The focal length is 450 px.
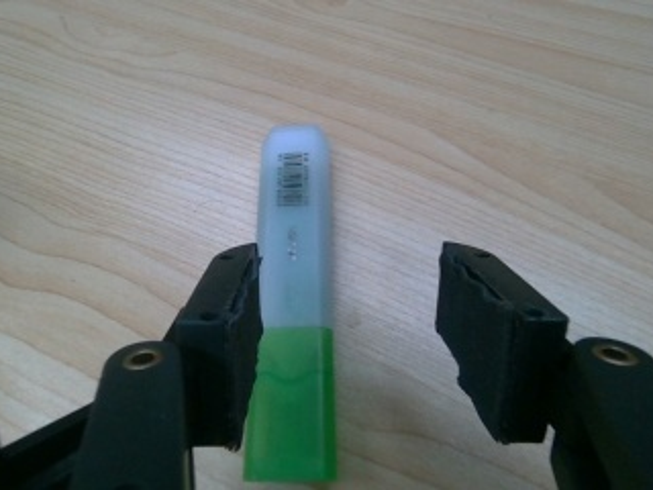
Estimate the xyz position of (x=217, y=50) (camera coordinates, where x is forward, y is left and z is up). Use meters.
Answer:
(0.208, 0.052, 0.093)

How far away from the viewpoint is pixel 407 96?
18.9cm

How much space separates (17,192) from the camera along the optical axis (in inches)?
6.83

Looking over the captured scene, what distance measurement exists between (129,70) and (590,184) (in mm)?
203

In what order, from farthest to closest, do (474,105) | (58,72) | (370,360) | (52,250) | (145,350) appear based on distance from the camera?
(58,72), (474,105), (52,250), (370,360), (145,350)

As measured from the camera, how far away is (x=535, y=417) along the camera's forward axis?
7.5 centimetres

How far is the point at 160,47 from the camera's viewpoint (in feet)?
0.693

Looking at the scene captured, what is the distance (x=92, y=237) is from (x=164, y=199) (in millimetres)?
30

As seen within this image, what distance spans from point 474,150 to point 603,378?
0.412 feet

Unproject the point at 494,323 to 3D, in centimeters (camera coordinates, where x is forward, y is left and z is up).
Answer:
(7.6, -2.8, -1.3)

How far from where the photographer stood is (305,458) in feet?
0.368

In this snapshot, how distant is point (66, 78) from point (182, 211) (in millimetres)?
103

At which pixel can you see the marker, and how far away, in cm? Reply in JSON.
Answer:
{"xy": [292, 254], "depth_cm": 13.9}

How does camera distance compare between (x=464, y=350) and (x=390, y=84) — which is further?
(x=390, y=84)

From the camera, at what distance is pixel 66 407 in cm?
13.4

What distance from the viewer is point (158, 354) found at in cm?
6.6

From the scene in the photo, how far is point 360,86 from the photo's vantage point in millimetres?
192

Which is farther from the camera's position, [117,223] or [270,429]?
[117,223]
